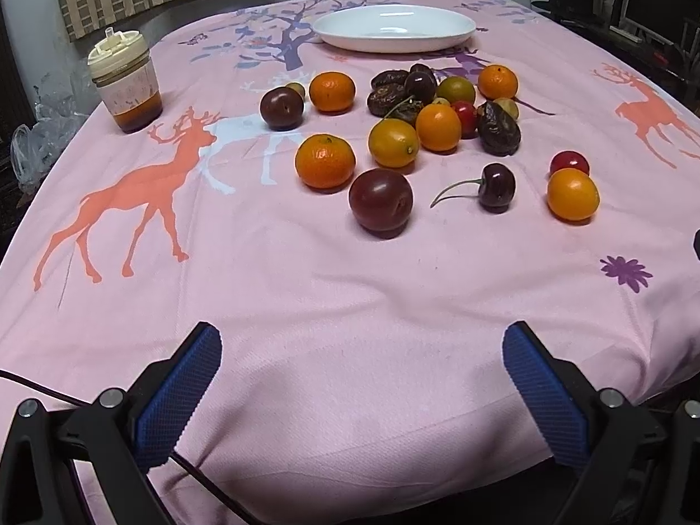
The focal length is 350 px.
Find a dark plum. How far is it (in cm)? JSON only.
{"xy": [380, 201], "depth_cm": 19.6}
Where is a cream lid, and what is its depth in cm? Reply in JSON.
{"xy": [117, 53], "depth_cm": 28.0}
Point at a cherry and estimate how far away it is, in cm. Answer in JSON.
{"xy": [498, 187], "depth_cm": 20.8}
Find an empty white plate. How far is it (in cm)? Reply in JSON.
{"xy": [394, 27], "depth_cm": 52.0}
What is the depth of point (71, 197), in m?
0.269
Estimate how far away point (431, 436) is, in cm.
11.9
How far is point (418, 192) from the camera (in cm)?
23.8
